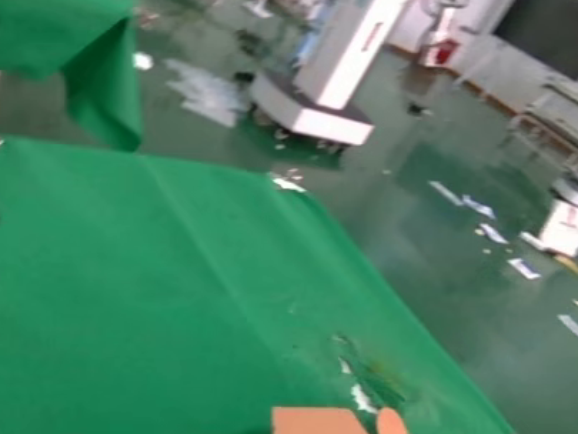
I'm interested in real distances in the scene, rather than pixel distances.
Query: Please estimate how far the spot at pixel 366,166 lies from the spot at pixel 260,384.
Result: 303.8 cm
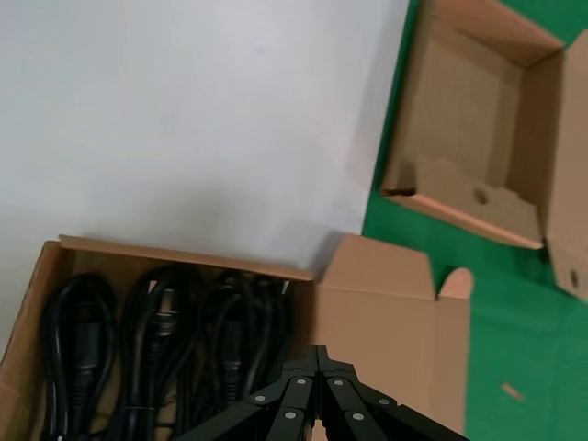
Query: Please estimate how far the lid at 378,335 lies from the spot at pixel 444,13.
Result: 37.1 cm
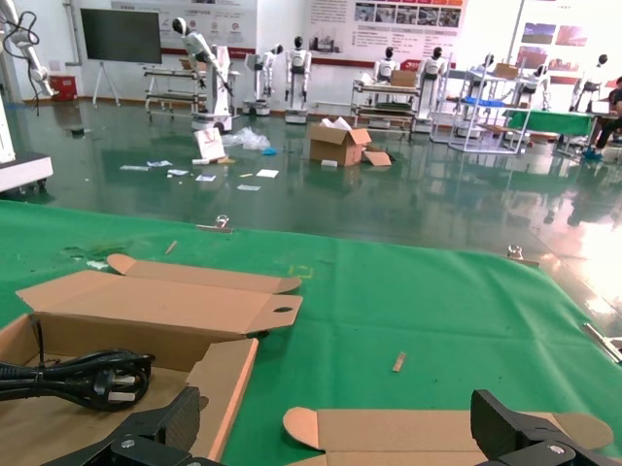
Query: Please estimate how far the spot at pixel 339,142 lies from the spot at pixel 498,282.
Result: 355.1 cm
